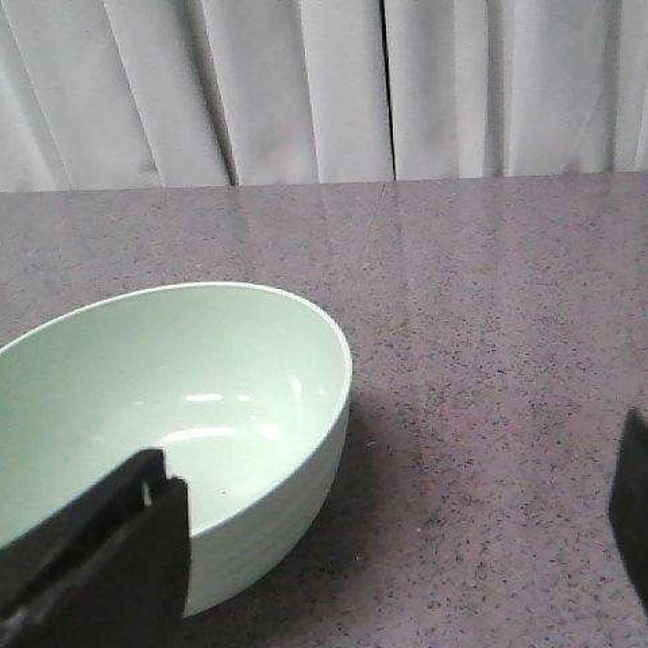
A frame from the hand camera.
How far past the fingertips, in the pointing direction, is the bowl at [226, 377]?
272 mm.
Is the bowl left or right of the robot hand?
Left.
